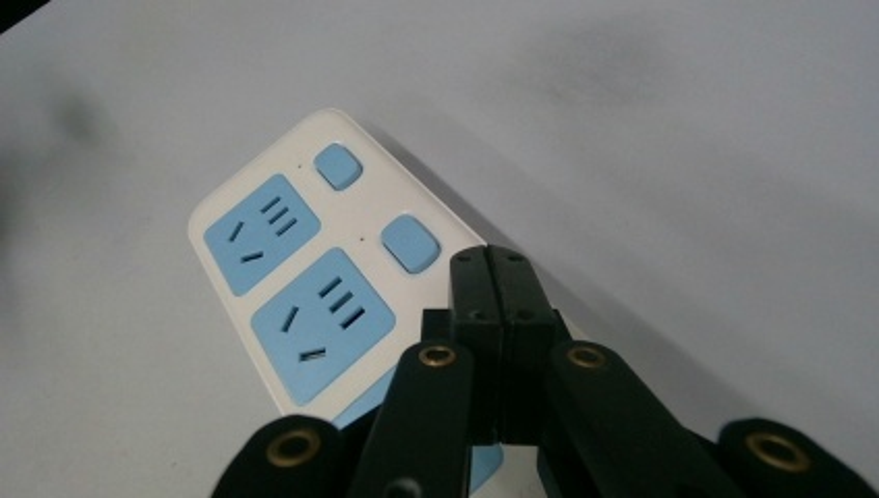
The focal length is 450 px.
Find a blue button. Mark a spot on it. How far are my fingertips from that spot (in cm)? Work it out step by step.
Where the fingertips would meet: at (474, 275), depth: about 11.2 cm
Blue button: at (411, 243), depth: about 12.7 cm
Ahead = object depth - fingertip depth = 12.7 - 11.2 = 1.5 cm
Right of the fingertips: about -1.7 cm
Down from the fingertips: about -0.8 cm
Straight-line distance = sqrt(ahead^2 + right^2 + down^2) = sqrt(1.5^2 + (-1.7)^2 + (-0.8)^2) = 2.4 cm
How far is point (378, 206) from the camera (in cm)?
13.7
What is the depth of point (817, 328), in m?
0.116
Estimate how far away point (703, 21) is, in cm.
17.1
